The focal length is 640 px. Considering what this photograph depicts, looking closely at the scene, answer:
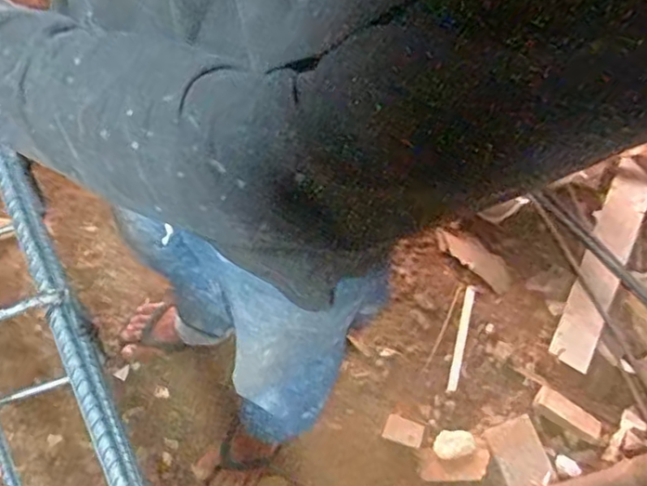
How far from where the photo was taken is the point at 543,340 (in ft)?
4.540

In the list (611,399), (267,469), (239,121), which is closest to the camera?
(239,121)

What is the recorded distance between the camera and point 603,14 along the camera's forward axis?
246 millimetres

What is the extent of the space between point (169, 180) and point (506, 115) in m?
0.154

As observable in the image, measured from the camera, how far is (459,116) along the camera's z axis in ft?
0.889

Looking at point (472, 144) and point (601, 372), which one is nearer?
point (472, 144)

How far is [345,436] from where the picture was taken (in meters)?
1.217

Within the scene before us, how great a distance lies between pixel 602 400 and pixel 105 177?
1.280 m

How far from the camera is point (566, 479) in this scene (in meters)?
1.234

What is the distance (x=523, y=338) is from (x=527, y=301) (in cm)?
8.1

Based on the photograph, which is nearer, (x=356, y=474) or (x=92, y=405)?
(x=92, y=405)

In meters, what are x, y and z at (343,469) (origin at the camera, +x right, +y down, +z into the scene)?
(0.038, 0.442, 1.190)

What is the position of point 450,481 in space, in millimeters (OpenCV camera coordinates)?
(249, 476, 1230)

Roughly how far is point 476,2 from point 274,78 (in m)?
0.086

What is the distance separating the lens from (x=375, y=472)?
1200mm

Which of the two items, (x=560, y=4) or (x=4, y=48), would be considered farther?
(x=4, y=48)

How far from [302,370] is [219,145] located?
55.7 cm

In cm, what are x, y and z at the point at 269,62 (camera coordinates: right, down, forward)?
(-2.5, -7.7, 29.4)

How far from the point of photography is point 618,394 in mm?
1353

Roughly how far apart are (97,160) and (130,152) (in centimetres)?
2.4

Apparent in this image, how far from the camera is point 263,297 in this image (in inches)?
23.29

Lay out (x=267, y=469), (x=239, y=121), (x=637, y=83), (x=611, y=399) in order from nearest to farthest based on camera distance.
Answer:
(x=637, y=83)
(x=239, y=121)
(x=267, y=469)
(x=611, y=399)

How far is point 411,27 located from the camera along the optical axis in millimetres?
282
